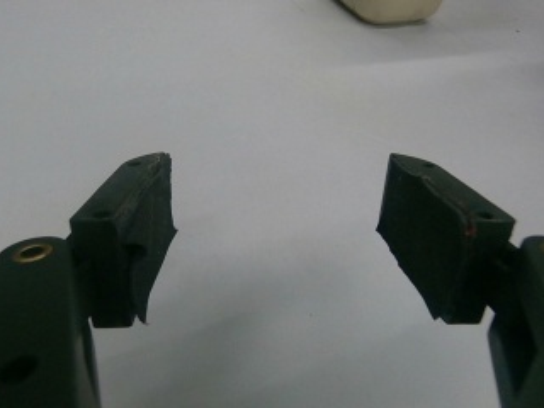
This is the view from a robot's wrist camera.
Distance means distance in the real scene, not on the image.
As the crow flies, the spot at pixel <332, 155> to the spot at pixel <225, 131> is 5.7 cm.
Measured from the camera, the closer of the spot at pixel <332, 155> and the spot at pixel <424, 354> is the spot at pixel <424, 354>.
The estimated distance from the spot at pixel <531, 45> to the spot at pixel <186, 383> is 38.9 cm.
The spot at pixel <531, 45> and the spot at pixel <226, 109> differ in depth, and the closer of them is the spot at pixel <226, 109>.
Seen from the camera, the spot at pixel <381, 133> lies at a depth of 21.3 cm.
